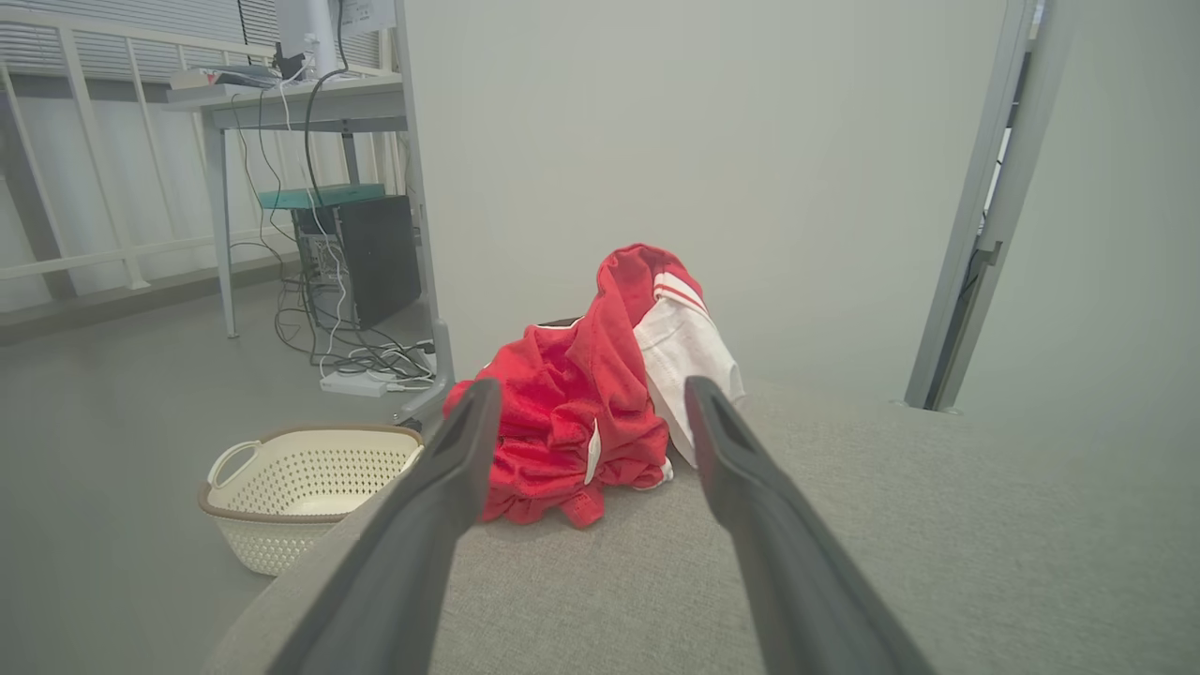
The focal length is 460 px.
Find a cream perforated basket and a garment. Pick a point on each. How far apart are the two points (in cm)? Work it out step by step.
Cream perforated basket: pixel (314, 470), depth ≈ 85.4 cm
Garment: pixel (585, 432), depth ≈ 29.6 cm
Difference across the image ≈ 55.7 cm
Depth difference = 85.4 - 29.6 = 55.8 cm
Total distance = sqrt(difference across the image^2 + depth difference^2) = sqrt(55.7^2 + 55.8^2) = 78.8 cm
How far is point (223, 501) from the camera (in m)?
0.71
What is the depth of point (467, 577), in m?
0.27
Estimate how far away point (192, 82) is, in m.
1.18
